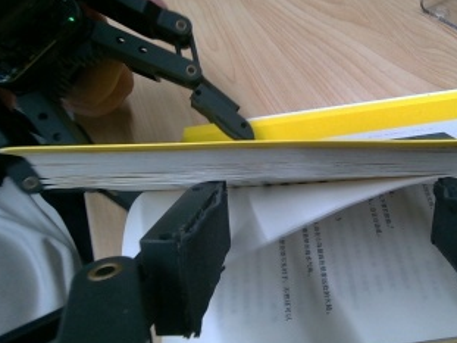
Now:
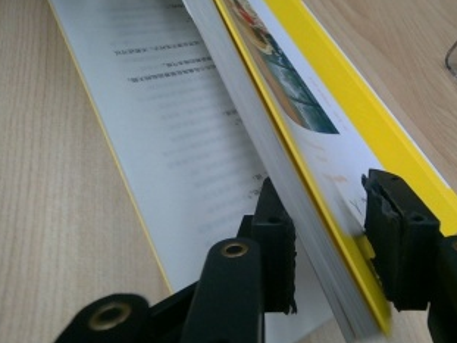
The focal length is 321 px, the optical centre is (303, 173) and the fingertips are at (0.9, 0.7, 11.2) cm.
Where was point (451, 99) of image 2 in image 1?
[436, 36]
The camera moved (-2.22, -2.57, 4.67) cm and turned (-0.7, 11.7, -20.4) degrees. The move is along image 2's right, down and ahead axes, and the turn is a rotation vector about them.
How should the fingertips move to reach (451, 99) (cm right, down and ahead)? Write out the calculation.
Same point in image 1: (436, 36)
Lens distortion: small
Without the rotation = (436, 36) rotated by (0.7, -11.7, 20.4) degrees = (402, 82)
Parallax in x = 402 - 451 = -49 px
Pixels from centre = 402 - 303 = 99 px
Depth = (focal length * move right - pixels from centre * move ahead) / parallax = (321 * (-2.22) - 99 * 4.67) / (-49) = (-712.62 - 462.33) / (-49) = -1174.95 / (-49) = 24.0 cm
Right of the camera = (x - centre x) * depth / focal length = (451 - 303) * 24.0 / 321 = 11.1 cm
Down from the camera = (y - centre y) * depth / focal length = (99 - 173) * 24.0 / 321 = -5.5 cm
From the fingertips = (right, down, depth) - fingertips = (11.1, -5.5, 24.0) - (0.9, 0.7, 11.2) = (10.2, -6.2, 12.8) cm
If I closed now, would that point be between the fingertips? no
